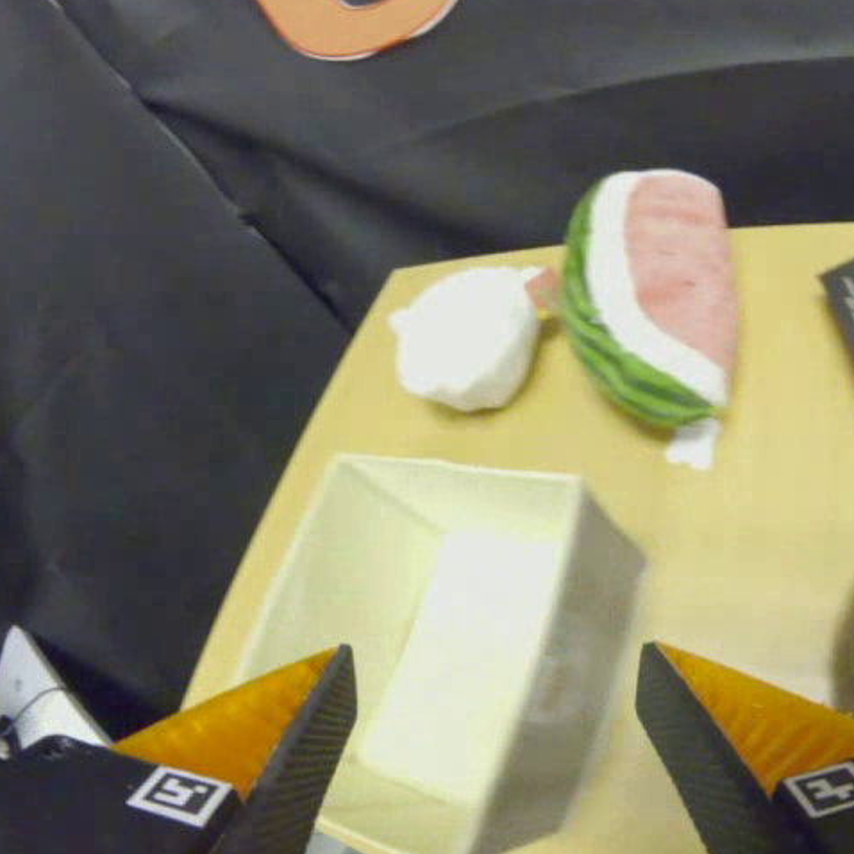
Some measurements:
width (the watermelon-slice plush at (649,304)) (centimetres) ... 15
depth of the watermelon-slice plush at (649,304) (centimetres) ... 43
